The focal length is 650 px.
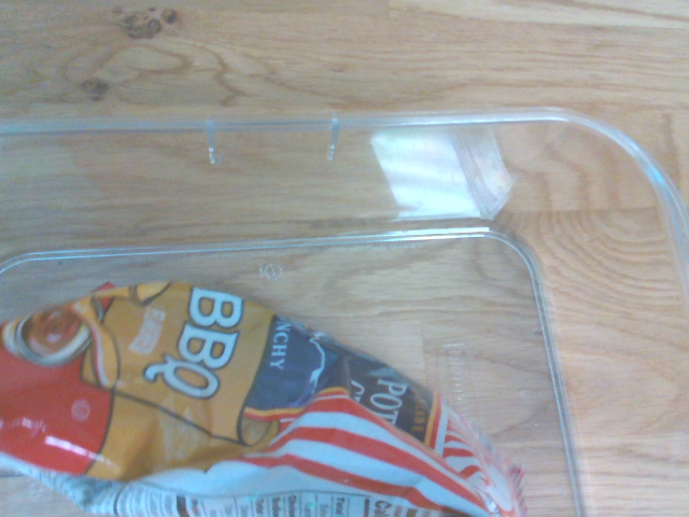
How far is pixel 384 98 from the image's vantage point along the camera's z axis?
31.3cm

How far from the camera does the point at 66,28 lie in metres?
0.30

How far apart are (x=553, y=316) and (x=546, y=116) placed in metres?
0.10

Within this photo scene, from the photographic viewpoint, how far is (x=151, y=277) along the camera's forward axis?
0.888 ft

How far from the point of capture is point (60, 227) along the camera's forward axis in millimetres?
271

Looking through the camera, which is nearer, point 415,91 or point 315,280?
point 315,280

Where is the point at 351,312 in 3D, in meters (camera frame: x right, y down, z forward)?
(0.002, 0.026, 0.279)

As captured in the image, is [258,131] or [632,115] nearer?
[258,131]

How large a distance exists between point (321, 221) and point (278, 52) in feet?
0.29

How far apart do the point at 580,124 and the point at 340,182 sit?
0.10m

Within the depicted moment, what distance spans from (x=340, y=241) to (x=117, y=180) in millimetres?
99

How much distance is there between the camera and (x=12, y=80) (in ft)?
0.94

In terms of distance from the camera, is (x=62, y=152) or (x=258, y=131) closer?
(x=258, y=131)

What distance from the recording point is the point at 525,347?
285mm

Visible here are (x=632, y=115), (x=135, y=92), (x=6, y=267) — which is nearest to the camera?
(x=6, y=267)

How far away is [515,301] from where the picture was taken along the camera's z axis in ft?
0.96

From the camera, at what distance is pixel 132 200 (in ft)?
0.92

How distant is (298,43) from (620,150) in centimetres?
15.8

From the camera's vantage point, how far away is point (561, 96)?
0.33 metres

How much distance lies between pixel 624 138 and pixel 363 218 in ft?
0.36

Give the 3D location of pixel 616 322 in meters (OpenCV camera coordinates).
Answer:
(0.121, 0.031, 0.295)

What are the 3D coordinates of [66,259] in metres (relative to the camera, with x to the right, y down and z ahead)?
(-0.114, 0.003, 0.268)

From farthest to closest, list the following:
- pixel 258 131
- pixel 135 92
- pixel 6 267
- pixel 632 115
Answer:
pixel 632 115
pixel 135 92
pixel 6 267
pixel 258 131
